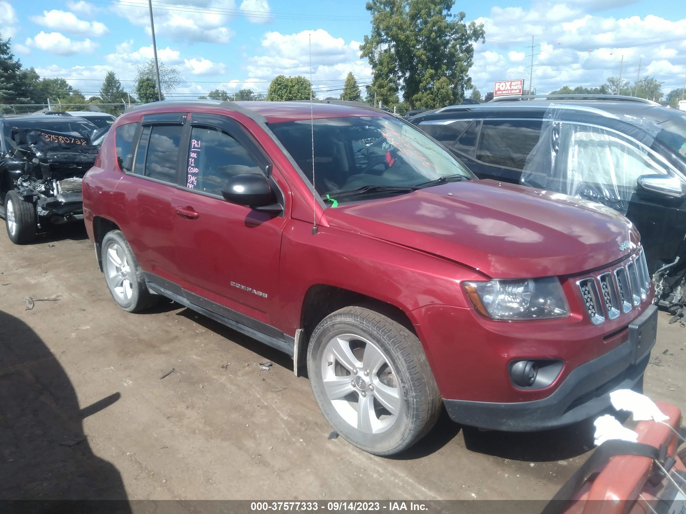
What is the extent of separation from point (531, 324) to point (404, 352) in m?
0.62

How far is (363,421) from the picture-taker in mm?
2943

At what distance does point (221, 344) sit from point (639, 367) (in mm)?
3075

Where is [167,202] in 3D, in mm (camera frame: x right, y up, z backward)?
(-1334, 418, -4000)

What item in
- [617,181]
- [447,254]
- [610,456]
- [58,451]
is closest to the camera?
[610,456]

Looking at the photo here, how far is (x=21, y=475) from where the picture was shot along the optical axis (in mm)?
2857

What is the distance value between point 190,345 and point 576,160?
395 centimetres

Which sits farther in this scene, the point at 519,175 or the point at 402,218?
the point at 519,175

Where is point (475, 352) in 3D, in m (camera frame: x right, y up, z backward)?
(0.60, -0.43, -2.39)

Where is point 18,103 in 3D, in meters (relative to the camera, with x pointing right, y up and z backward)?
(-21.72, 10.25, -35.09)

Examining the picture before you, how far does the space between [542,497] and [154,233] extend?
3287mm

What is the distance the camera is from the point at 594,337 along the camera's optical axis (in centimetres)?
243

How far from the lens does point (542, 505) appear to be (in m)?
2.59

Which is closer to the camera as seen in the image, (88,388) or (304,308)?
(304,308)

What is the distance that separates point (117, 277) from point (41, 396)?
5.39 feet

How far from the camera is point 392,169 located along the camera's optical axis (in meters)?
3.64

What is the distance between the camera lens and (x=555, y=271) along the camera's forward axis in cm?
243

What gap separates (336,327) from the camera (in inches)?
114

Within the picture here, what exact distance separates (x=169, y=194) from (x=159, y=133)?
637 millimetres

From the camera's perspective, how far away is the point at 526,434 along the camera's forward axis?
3.18 m

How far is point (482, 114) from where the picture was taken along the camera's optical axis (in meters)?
5.76

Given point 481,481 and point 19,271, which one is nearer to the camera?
point 481,481

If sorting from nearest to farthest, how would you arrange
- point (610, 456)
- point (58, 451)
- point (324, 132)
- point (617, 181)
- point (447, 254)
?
point (610, 456) < point (447, 254) < point (58, 451) < point (324, 132) < point (617, 181)
